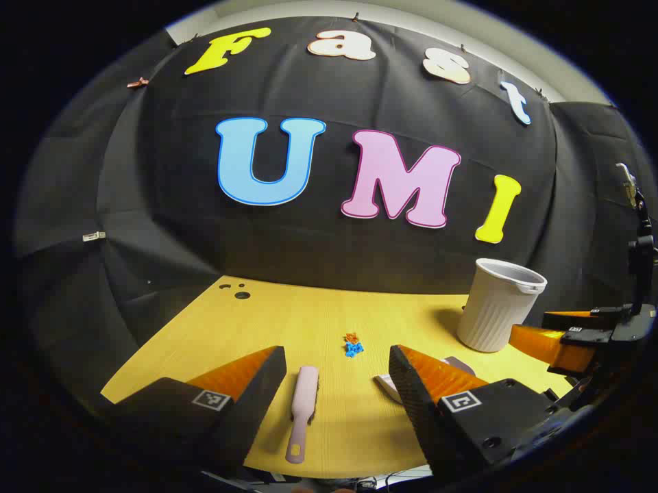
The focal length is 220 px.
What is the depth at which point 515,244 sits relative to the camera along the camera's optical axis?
0.688m

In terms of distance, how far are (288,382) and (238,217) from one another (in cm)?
57.1

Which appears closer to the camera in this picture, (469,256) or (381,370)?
(381,370)

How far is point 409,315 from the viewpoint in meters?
0.660

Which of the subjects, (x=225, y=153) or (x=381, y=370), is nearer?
(x=381, y=370)

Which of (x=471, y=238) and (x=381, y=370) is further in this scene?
(x=471, y=238)

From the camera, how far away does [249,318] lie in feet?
1.862

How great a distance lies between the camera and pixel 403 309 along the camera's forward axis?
70.1 cm

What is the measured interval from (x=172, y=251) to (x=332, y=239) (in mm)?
642

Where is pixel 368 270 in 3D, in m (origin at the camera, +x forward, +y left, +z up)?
(0.761, -0.139, -0.095)

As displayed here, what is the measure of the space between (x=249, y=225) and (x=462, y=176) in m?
0.745

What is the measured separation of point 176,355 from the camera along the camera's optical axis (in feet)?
1.138

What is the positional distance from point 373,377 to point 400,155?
2.226ft

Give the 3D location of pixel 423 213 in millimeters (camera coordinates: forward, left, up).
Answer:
(670, -311, 124)

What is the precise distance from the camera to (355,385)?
1.174ft

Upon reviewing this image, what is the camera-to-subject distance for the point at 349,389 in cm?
34.4

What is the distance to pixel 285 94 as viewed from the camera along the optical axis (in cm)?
50.5

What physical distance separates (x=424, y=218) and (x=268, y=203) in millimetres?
509

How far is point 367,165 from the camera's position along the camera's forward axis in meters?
0.607

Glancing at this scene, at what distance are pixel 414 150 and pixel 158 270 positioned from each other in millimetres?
1055

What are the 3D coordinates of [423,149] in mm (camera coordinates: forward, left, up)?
(577, -293, 346)
